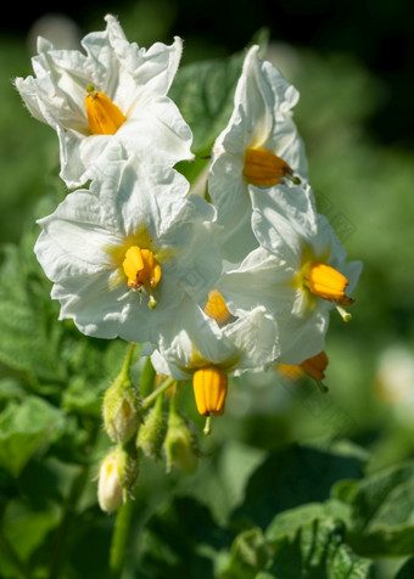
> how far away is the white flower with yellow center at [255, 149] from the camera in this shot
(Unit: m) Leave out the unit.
0.219
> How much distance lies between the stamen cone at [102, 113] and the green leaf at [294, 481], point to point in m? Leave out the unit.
0.092
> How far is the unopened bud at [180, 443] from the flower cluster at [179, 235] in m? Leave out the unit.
0.044
